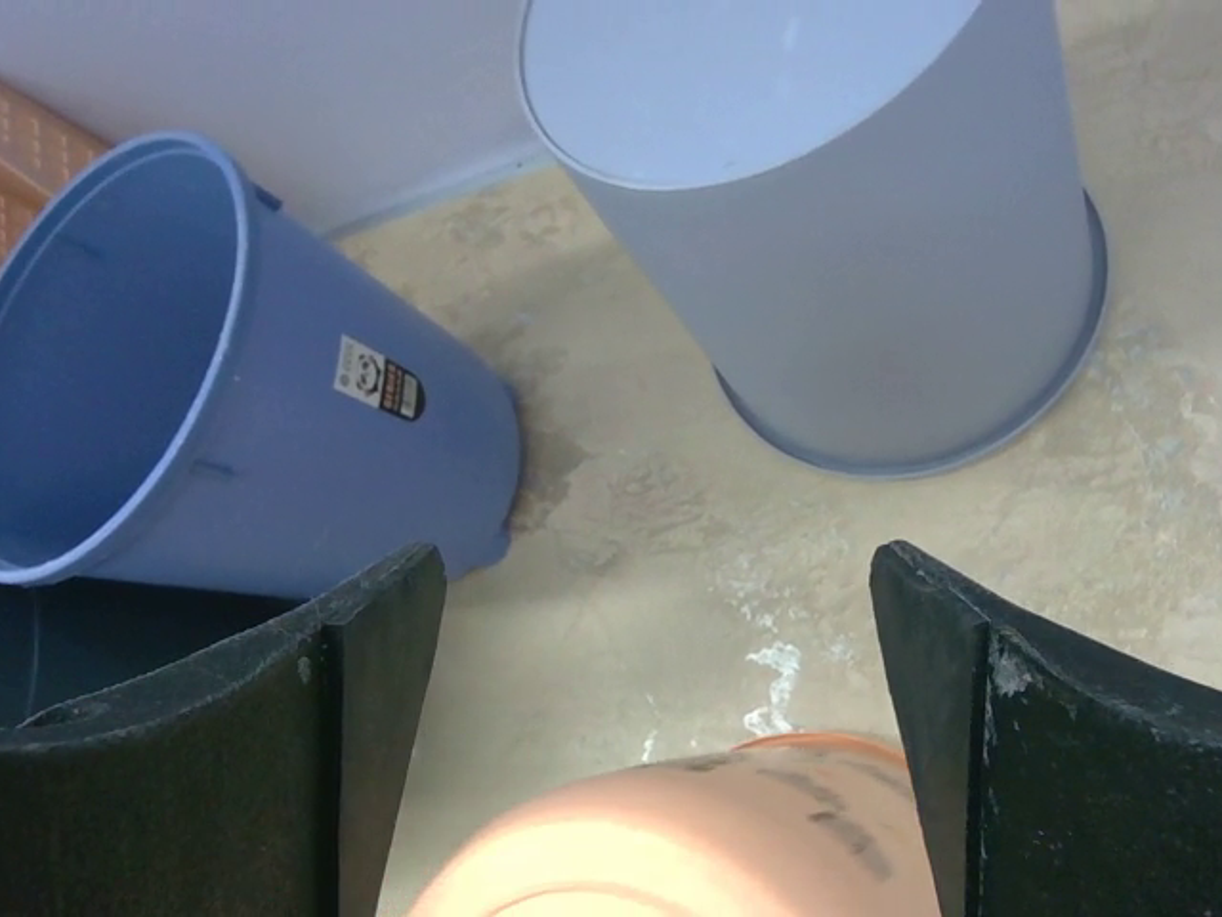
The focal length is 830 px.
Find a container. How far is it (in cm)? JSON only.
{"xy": [264, 428], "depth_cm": 38.6}
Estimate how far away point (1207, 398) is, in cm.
42.9
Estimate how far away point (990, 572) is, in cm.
45.3
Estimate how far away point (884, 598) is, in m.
0.14
